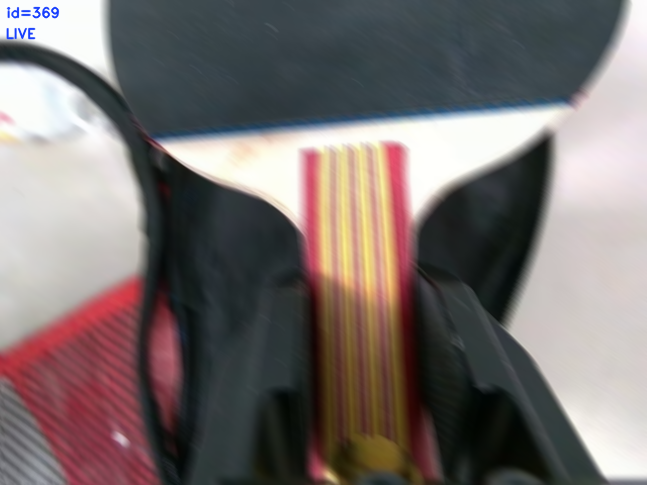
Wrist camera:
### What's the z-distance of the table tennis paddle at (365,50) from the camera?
11cm.

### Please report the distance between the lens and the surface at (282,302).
8cm.

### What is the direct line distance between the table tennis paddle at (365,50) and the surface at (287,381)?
9cm.

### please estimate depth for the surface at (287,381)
6cm.

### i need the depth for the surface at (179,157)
11cm.

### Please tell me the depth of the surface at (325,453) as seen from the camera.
8cm.

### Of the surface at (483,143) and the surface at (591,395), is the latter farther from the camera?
Yes.

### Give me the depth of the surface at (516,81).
10cm.

